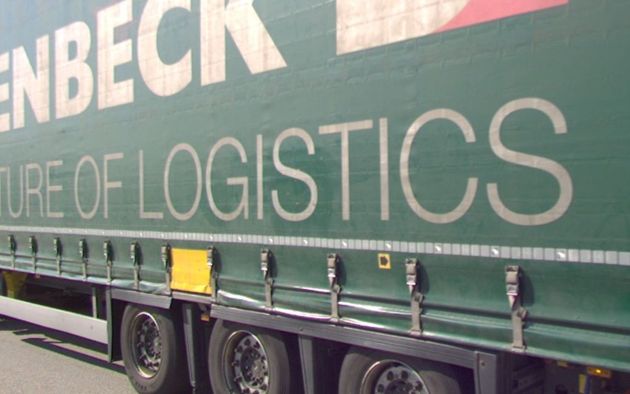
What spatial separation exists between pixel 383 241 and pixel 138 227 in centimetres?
243

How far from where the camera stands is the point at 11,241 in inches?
268

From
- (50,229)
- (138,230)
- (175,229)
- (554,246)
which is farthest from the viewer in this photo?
(50,229)

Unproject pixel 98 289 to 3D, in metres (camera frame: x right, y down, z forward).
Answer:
(-2.21, 0.93, 6.76)

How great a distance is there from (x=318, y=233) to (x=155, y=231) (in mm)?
1830

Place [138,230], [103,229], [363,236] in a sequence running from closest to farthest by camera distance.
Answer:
[363,236] < [138,230] < [103,229]

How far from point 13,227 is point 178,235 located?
346cm

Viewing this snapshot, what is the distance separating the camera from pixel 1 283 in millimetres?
8966

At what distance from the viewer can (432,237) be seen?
3004 mm

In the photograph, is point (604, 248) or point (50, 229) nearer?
point (604, 248)

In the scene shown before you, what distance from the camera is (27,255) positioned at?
648cm

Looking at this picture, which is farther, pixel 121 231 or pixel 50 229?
pixel 50 229

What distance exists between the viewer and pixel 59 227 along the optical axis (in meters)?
6.23

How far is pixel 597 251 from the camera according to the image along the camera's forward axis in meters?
2.40

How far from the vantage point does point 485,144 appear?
289cm

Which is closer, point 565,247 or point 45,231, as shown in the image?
point 565,247

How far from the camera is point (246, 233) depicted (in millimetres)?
4109

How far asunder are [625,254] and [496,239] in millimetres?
575

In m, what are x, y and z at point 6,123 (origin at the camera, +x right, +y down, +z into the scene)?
(-3.25, -0.76, 7.05)

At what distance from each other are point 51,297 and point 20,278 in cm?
77

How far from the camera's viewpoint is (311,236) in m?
3.59

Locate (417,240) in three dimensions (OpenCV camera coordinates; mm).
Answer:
(503, 207, 3056)

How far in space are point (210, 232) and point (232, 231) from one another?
0.19 meters
